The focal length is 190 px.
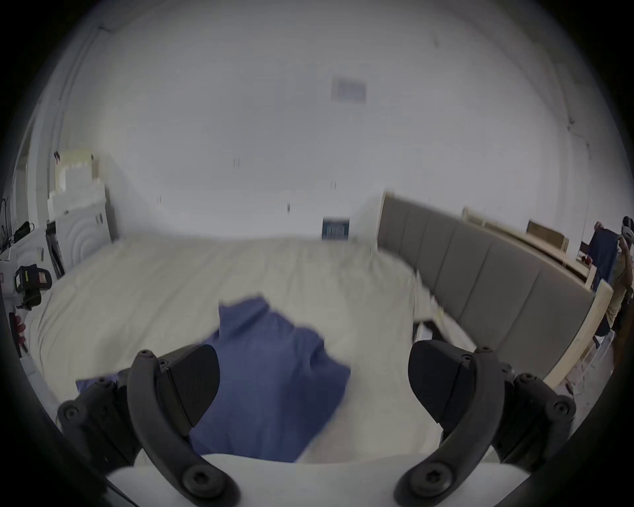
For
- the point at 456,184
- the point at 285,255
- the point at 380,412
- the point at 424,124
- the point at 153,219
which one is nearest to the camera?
the point at 380,412

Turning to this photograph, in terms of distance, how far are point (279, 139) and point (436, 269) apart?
3.496ft

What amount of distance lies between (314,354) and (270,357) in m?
0.100

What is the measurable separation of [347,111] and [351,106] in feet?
0.150

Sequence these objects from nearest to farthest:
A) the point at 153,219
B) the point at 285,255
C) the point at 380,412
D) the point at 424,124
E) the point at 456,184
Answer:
the point at 380,412 → the point at 285,255 → the point at 424,124 → the point at 153,219 → the point at 456,184

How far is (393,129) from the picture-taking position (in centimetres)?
98.9

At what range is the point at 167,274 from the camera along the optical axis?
63.4 cm

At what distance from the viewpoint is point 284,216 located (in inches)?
46.15

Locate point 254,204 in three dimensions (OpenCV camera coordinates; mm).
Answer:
(-400, -311, 1122)

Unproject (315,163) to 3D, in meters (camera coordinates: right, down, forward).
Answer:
(-0.011, -0.550, 1.060)

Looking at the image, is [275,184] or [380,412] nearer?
[380,412]

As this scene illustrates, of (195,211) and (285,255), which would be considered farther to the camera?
(195,211)

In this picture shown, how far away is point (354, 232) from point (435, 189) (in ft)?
2.351

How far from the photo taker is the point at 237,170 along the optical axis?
102.7 centimetres

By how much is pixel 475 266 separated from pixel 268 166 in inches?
44.44

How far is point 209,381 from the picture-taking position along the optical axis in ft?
0.223

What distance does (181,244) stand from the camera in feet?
3.108

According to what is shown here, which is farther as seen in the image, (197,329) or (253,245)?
(253,245)

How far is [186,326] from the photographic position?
41.9 cm

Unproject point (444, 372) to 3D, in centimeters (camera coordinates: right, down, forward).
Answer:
(5.3, 5.0, 5.6)

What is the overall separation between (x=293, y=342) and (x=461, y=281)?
0.505 metres

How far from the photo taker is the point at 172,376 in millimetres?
45

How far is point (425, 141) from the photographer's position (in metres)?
1.022
